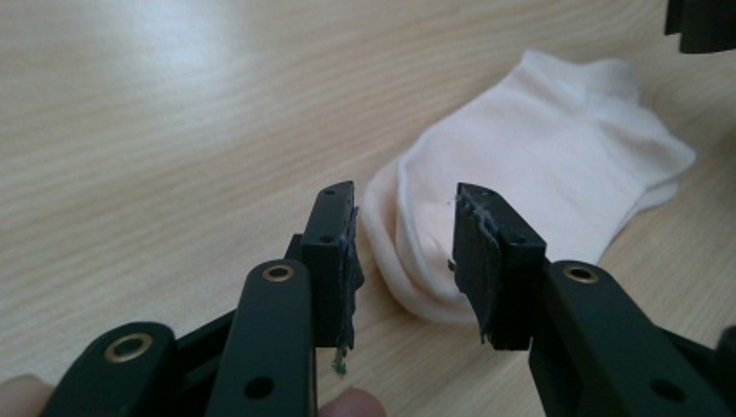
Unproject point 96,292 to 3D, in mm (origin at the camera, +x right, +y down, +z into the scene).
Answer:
(-82, 25, 112)

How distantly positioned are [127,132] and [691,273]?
0.246 meters

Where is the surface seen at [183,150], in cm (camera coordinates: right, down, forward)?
(-7.2, -2.3, 14.6)

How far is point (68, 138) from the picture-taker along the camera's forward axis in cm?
13.8

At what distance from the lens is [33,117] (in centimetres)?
14.0

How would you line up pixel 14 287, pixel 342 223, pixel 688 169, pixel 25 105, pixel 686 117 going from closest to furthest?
pixel 342 223 → pixel 14 287 → pixel 25 105 → pixel 688 169 → pixel 686 117

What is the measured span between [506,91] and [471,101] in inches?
0.73

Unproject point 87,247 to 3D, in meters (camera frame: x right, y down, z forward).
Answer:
(-0.089, 0.012, 0.119)

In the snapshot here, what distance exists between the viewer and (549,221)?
0.527 feet

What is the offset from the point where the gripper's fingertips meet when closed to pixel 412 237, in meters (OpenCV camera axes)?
(0.004, 0.001, 0.002)

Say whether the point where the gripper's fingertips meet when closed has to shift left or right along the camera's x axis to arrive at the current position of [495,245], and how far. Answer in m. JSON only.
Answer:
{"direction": "right", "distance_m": 0.017}

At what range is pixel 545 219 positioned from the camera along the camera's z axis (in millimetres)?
160

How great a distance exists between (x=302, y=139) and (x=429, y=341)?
9.5 centimetres

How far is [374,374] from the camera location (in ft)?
0.381

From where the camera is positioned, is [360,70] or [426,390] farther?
[360,70]

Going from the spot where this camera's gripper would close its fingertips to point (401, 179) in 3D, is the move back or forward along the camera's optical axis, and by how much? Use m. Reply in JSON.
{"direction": "forward", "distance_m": 0.025}

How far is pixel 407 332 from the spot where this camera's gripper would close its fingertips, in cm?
3.6

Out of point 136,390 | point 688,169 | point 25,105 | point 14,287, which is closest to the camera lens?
point 136,390

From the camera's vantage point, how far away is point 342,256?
0.258 ft

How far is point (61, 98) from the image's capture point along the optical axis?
0.147 metres

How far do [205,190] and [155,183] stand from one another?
0.018 meters

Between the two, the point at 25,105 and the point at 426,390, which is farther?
the point at 25,105

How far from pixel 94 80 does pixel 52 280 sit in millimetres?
88

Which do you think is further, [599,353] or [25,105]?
[25,105]

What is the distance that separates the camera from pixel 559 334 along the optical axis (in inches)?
2.53

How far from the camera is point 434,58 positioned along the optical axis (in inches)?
8.47

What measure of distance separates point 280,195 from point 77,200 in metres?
0.067
